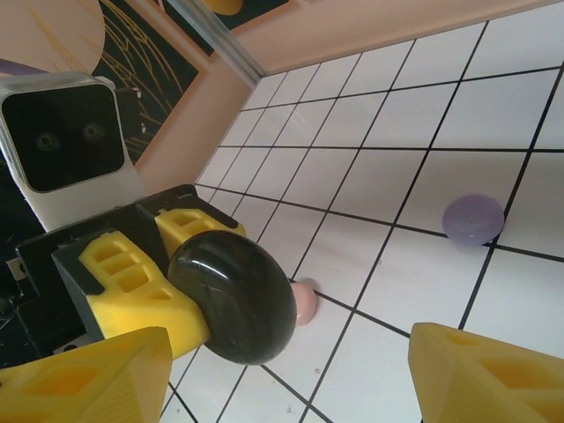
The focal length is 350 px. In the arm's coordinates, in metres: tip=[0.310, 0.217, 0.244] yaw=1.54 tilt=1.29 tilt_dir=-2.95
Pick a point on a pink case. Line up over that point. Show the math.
Pink case: at (305, 301)
Spot straight below the gripper: below the image
Gap right in the image ≈ -0.137 m
Gap up in the image ≈ 0.151 m
Image right, in the arm's axes = (cos(yaw), sin(yaw)) = (cos(1.54), sin(1.54)) = (0.031, 1.000)
Image up, in the arm's axes = (-sin(yaw), cos(yaw)) = (-1.000, 0.031)
Move = gap right · image right + gap up · image up = -0.137 · (0.031, 1.000) + 0.151 · (-1.000, 0.031) = (-0.155, -0.132) m
Target = tip + move = (0.310, 0.217) + (-0.155, -0.132) = (0.155, 0.085) m
Distance to move = √((-0.155)² + (-0.132)²) = 0.204 m
Lined up before moving (within 0.02 m)? 0.204 ≥ 0.02, so no
